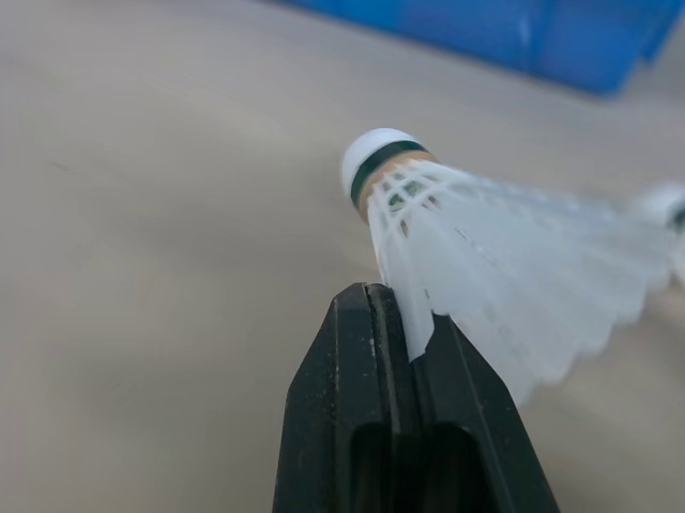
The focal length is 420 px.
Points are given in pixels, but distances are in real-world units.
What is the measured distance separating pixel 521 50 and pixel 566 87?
0.102 feet

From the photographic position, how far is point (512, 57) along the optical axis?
224 millimetres

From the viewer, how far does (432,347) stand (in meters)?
0.07

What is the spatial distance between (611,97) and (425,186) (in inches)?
7.31

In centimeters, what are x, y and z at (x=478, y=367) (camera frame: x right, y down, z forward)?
(2.1, 1.7, 6.4)

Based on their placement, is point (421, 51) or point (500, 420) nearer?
point (500, 420)

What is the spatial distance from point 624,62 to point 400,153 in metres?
0.17

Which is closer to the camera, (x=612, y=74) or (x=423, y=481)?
(x=423, y=481)

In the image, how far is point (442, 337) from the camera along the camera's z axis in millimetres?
68

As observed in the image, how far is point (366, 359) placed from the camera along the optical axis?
0.209ft

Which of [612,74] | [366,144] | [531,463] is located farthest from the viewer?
[612,74]

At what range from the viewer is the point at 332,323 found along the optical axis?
71 millimetres

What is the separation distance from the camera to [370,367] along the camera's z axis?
63 millimetres

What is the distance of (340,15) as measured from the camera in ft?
0.83

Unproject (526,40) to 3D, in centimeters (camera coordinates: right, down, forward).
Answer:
(9.5, -11.3, 21.6)

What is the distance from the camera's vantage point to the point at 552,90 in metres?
0.23

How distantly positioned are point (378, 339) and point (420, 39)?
8.88 inches
